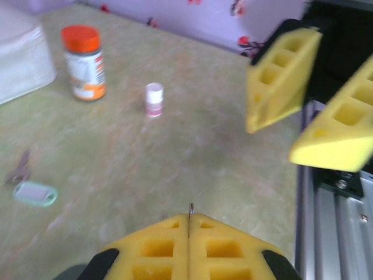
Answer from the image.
Prompt: How wide should I open the fingers to get around the pale green tag seen at (x=35, y=193)? A rough figure will do.
Response: 1 in

Prompt: What's the overall length of the pale green tag seen at (x=35, y=193)? A rough figure will do.
Response: 2 in

Prompt: What's the camera's distance to the silvery key seen at (x=20, y=169)? A rough figure will do.
Response: 11 in

Prompt: Give me the range from the camera to the pale green tag seen at (x=35, y=193). A rough figure will do.
Response: 10 in

